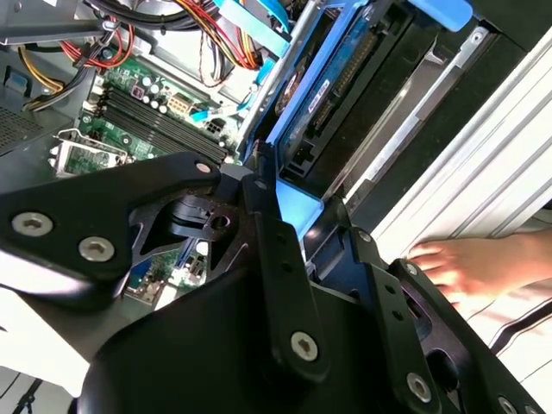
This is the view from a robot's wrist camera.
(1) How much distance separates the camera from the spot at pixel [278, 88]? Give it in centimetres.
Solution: Approximately 19.8 centimeters.
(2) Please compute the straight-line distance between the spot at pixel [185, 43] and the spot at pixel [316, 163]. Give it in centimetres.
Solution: That's roughly 24.7 centimeters.
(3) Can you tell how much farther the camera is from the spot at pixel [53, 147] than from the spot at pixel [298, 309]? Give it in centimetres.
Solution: Roughly 27.5 centimeters farther from the camera.
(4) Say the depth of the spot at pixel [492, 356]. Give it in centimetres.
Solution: It's roughly 9.2 centimeters from the lens.
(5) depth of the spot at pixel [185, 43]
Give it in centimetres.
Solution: Close to 32.6 centimeters.
